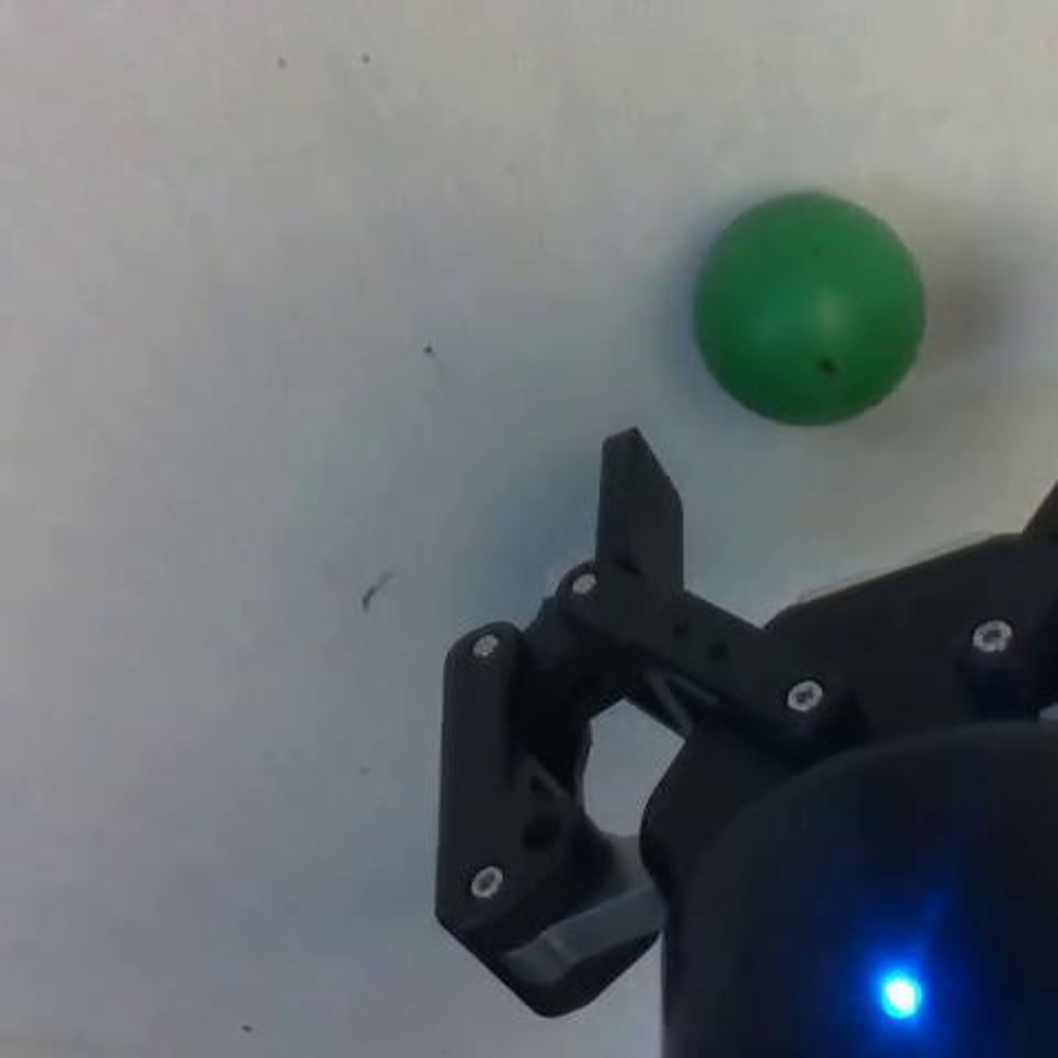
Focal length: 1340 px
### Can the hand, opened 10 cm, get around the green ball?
Yes

